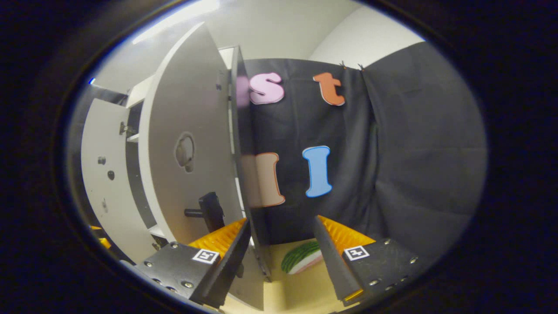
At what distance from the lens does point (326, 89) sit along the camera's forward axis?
73.9cm

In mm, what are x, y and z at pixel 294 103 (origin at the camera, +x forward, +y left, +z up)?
(715, -83, 363)

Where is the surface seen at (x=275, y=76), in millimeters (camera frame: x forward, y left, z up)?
(695, 26, 573)

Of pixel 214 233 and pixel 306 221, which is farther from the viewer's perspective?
pixel 306 221

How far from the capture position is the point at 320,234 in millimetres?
113

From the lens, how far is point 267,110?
693 mm

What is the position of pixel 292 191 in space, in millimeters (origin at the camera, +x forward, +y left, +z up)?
(750, -73, -192)

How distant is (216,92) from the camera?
9.36 inches

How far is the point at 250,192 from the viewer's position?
389 mm

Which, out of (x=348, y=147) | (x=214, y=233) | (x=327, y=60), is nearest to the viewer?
(x=214, y=233)

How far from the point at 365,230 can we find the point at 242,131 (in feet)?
3.794

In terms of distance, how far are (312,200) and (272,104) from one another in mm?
652

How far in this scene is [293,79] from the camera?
71.3 cm

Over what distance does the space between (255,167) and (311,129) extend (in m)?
0.381

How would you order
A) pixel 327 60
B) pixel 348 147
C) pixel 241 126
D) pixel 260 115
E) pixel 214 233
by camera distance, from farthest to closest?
pixel 327 60, pixel 348 147, pixel 260 115, pixel 241 126, pixel 214 233

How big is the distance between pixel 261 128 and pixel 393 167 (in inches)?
32.91

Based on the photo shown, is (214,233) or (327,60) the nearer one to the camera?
(214,233)

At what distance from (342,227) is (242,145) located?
1.047 feet

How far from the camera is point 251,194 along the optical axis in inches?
15.99

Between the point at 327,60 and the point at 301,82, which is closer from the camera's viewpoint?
the point at 301,82

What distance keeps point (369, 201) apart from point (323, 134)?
0.641 metres

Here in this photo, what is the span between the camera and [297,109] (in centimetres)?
71.9

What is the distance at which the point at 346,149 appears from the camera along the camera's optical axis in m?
0.770
